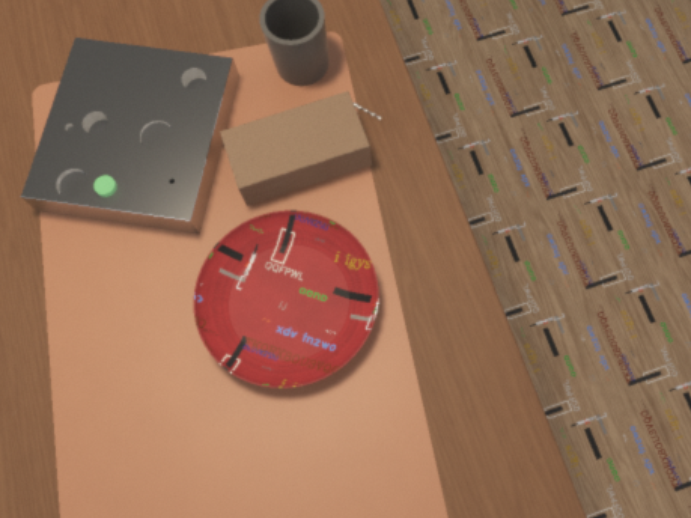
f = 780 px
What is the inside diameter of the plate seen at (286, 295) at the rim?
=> ~6.4 inches
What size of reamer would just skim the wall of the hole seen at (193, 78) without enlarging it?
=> ~0.9 inches
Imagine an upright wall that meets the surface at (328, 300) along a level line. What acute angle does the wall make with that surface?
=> ~90°
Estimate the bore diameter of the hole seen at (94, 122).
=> ~0.9 inches
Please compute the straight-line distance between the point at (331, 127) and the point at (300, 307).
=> ~6.7 inches
